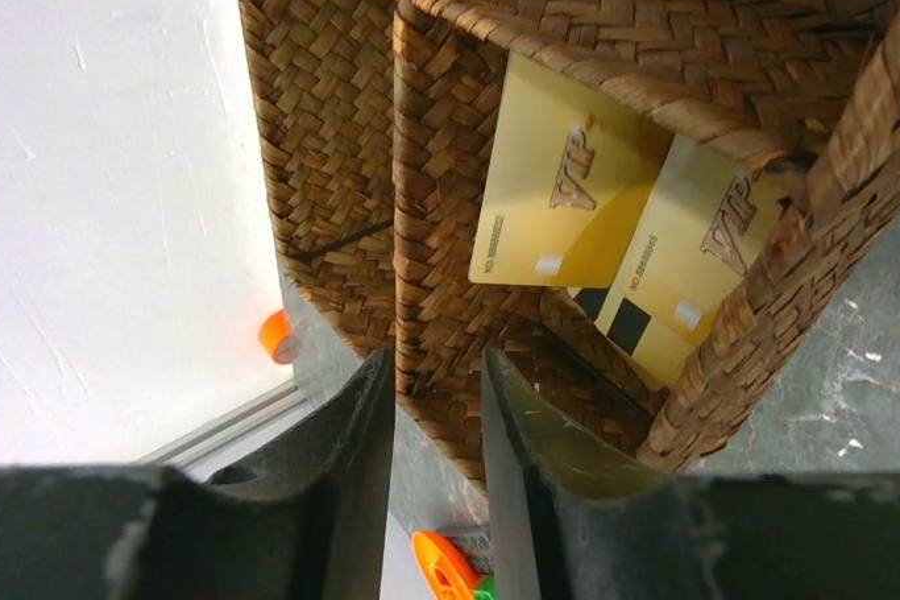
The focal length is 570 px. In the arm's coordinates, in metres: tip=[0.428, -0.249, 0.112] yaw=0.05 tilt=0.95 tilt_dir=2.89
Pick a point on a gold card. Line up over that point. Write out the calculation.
Gold card: at (577, 157)
Going straight down, the gripper lands at: (646, 245)
Offset right in the picture ≈ -0.017 m
Offset up in the picture ≈ 0.031 m
Picture right, in the arm's axes = (cos(yaw), sin(yaw)) = (cos(0.05), sin(0.05)) = (0.999, 0.050)
Picture up, in the arm's axes = (-sin(yaw), cos(yaw)) = (-0.050, 0.999)
Move = offset right × picture right + offset up × picture up = -0.017 × (0.999, 0.050) + 0.031 × (-0.050, 0.999) = (-0.019, 0.030) m
Goal = tip + move = (0.428, -0.249) + (-0.019, 0.030) = (0.409, -0.219) m
Length of the move = √((-0.019)² + 0.030²) = 0.036 m
Lined up before the move (within 0.02 m)? 0.036 ≥ 0.02, so no
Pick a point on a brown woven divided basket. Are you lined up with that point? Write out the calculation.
Brown woven divided basket: at (815, 66)
Going straight down, the gripper lands at: (646, 245)
Offset right in the picture ≈ 0.042 m
Offset up in the picture ≈ 0.073 m
Picture right, in the arm's axes = (cos(yaw), sin(yaw)) = (cos(0.05), sin(0.05)) = (0.999, 0.050)
Picture up, in the arm's axes = (-sin(yaw), cos(yaw)) = (-0.050, 0.999)
Move = offset right × picture right + offset up × picture up = 0.042 × (0.999, 0.050) + 0.073 × (-0.050, 0.999) = (0.038, 0.075) m
Goal = tip + move = (0.428, -0.249) + (0.038, 0.075) = (0.466, -0.174) m
Length of the move = √(0.038² + 0.075²) = 0.084 m
Lined up (within 0.02 m)? 0.084 ≥ 0.02, so no
